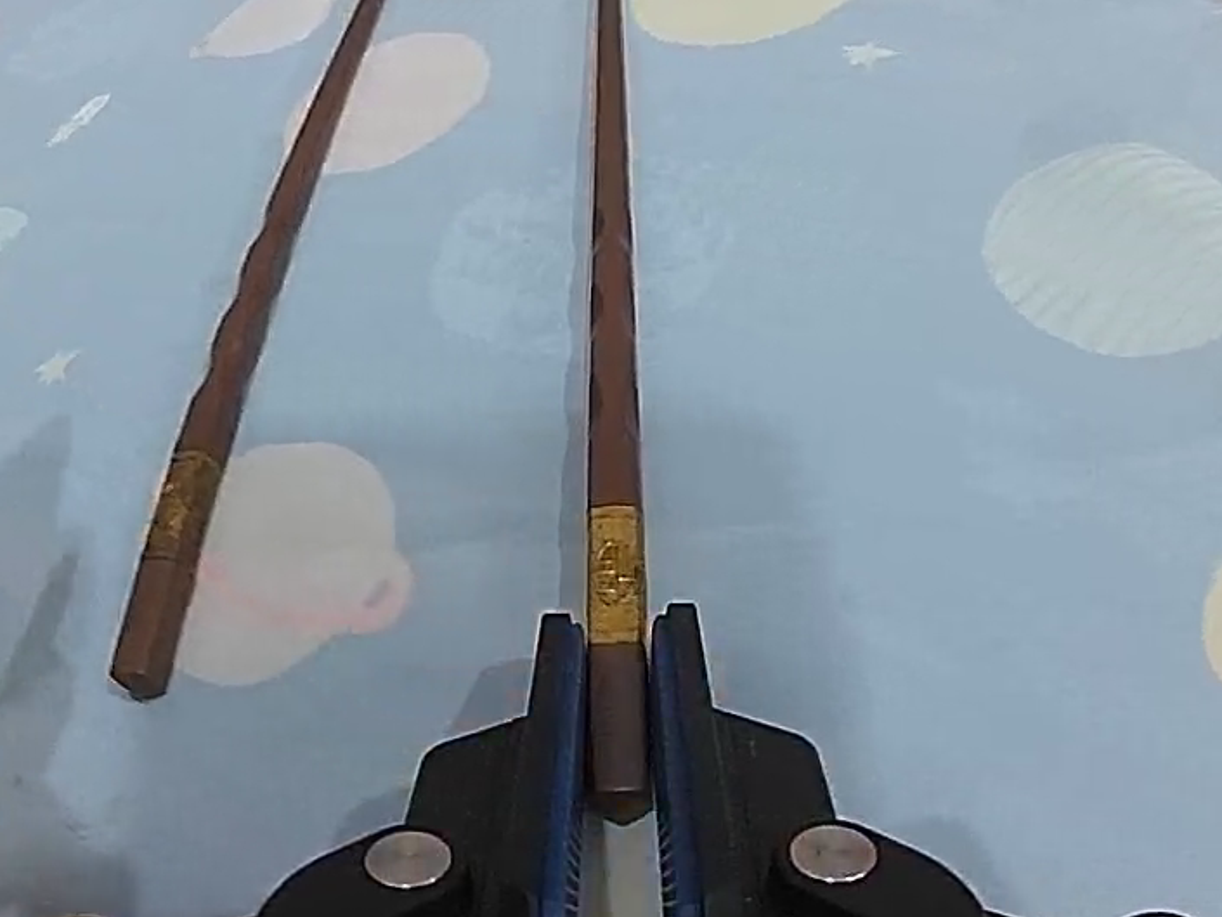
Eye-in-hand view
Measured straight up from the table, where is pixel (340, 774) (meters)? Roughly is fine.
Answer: It's 0.00 meters up.
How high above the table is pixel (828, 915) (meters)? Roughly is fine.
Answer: Its height is 0.04 meters.
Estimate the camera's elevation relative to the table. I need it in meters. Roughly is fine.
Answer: The camera is at 0.12 meters.
